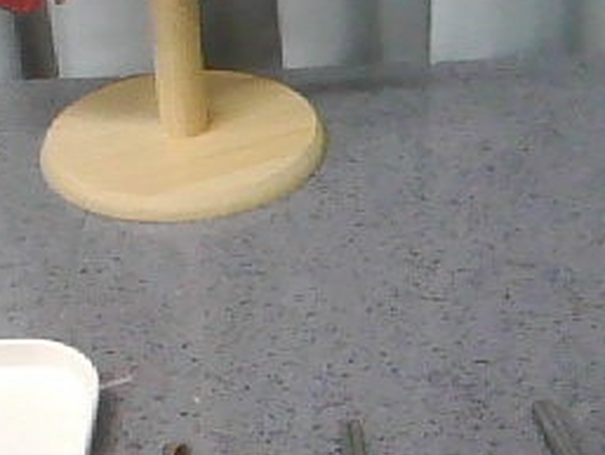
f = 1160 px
The depth at the point at <95, 234> is 55 cm.
From the camera's viewpoint, the closer of the point at <290, 392> and the point at <559, 185> is the point at <290, 392>.
The point at <455, 394> and the point at <514, 229> are 12 cm apart.
The distance between the camera and the point at <278, 300> comes out to 50 cm.
The depth at the point at <455, 394> is 45 cm.
